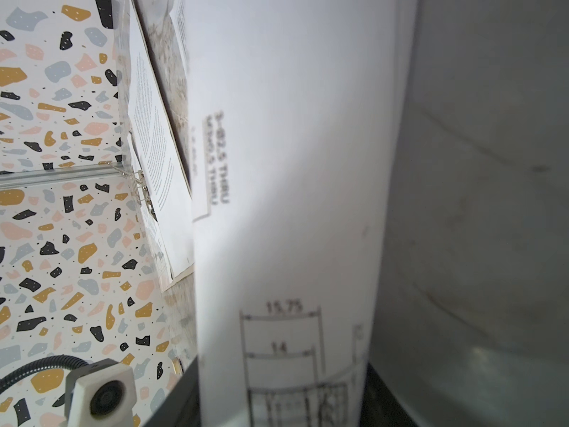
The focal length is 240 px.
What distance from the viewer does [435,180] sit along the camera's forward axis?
6.4 cm

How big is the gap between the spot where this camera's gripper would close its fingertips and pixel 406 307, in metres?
0.050

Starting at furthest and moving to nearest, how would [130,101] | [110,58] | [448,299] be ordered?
1. [110,58]
2. [130,101]
3. [448,299]

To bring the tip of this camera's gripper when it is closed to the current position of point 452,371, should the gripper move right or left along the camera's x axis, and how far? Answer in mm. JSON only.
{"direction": "right", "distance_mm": 52}

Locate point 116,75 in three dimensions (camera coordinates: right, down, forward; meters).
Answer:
(-0.392, -0.299, 0.544)

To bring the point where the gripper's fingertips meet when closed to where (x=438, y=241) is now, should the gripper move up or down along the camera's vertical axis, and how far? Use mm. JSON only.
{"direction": "up", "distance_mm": 42}

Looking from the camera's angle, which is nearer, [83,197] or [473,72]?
[473,72]

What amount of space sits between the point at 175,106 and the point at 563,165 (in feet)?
0.829

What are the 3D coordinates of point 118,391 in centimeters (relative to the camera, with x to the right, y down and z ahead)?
(-12.0, 12.0, 17.0)

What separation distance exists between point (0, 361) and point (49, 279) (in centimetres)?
20.0

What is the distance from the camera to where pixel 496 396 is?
2.50 inches

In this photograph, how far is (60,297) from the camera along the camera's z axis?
2.255 feet

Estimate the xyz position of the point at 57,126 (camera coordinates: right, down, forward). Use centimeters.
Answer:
(-59.3, -21.1, 60.7)

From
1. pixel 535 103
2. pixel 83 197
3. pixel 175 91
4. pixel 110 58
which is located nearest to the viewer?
pixel 535 103

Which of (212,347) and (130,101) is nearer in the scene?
(212,347)

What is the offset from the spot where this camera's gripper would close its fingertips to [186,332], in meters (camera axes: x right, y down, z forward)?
(-0.185, 0.164, 0.361)

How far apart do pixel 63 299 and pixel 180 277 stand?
1.974ft

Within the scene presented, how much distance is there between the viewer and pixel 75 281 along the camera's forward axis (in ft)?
2.337

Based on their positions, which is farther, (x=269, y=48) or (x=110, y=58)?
(x=110, y=58)

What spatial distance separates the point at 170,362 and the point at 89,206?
548 mm

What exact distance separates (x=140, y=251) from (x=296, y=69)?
92.5 cm

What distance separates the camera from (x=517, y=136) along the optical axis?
0.164 ft

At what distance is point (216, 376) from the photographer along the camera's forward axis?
0.061 meters

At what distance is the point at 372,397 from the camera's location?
6.5 cm

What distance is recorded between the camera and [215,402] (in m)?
0.060

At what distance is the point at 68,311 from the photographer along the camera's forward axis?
0.688 metres

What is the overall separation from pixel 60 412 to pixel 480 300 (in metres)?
0.981
